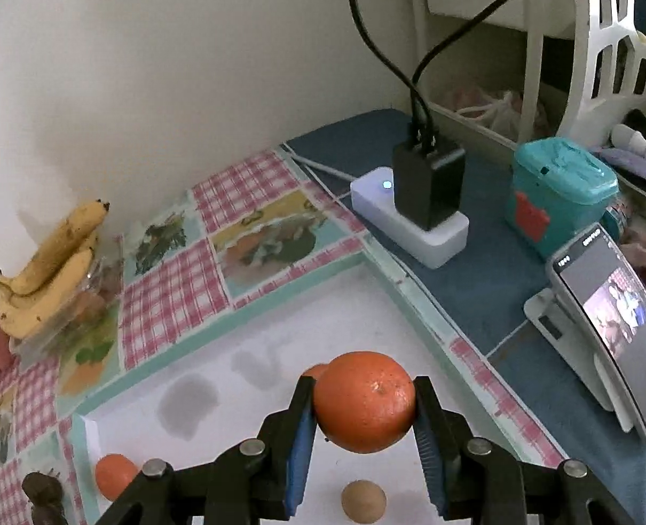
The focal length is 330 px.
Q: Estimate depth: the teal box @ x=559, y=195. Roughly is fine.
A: 19 centimetres
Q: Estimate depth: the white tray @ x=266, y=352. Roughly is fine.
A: 23 centimetres
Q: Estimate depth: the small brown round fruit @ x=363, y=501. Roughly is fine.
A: 14 centimetres
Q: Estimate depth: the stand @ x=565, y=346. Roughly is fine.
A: 18 centimetres
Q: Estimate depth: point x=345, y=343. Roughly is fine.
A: 23 centimetres
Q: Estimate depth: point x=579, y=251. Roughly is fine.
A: 17 centimetres
